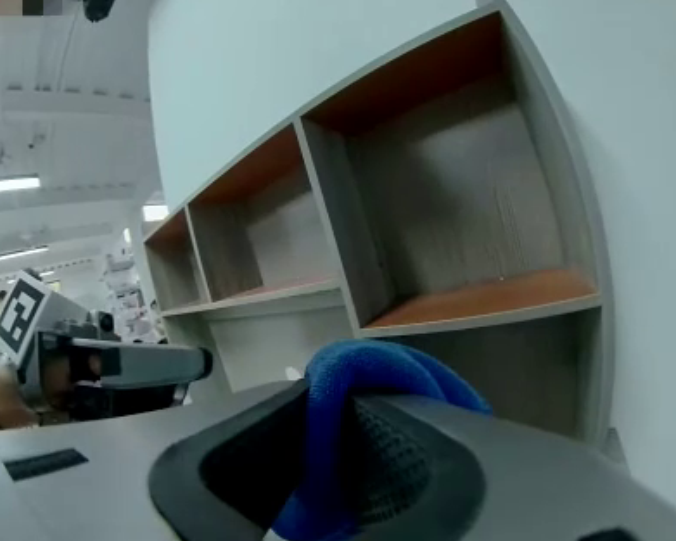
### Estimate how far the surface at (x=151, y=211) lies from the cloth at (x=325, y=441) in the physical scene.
436.1 centimeters

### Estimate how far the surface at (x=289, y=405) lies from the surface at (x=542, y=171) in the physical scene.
37.2 centimeters

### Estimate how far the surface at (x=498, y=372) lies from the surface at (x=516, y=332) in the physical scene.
7.0 centimeters

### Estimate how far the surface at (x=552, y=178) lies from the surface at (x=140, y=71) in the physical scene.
269.5 centimeters

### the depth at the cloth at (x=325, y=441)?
9.8 centimeters

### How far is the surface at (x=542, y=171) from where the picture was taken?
27.1 centimeters

